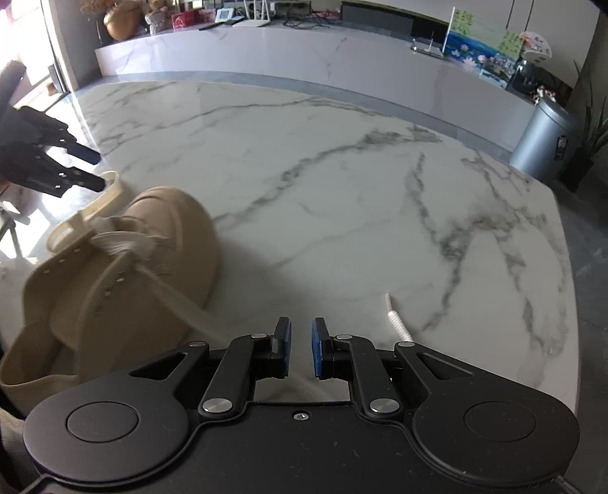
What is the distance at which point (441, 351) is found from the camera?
0.21 meters

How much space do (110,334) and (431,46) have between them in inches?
62.49

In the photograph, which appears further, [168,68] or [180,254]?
[168,68]

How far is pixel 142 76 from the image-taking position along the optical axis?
1.52 m

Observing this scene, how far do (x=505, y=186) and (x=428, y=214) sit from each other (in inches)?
6.70

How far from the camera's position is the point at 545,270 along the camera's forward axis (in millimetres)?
250

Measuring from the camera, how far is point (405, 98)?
1.15m

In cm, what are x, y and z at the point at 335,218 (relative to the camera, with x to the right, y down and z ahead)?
(3.3, -3.7, 27.8)

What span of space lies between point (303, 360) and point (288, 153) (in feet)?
0.80

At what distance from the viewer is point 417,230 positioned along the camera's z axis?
273 millimetres

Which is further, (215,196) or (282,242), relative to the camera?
(215,196)

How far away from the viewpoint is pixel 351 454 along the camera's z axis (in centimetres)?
4.0

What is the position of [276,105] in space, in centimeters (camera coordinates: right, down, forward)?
(-4.0, -23.8, 40.4)

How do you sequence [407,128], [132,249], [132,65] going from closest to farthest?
[132,249], [407,128], [132,65]

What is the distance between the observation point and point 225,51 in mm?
1270

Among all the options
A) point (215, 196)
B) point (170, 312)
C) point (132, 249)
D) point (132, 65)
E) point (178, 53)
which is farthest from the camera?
point (132, 65)

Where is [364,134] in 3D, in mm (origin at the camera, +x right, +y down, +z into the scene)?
(87, -168, 362)

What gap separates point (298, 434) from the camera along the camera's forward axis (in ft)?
0.15

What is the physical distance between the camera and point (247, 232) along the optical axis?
266mm

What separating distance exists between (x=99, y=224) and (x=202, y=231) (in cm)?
8.2

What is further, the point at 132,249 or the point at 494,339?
the point at 494,339

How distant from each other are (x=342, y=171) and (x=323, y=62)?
1213mm

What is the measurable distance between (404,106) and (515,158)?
0.60m
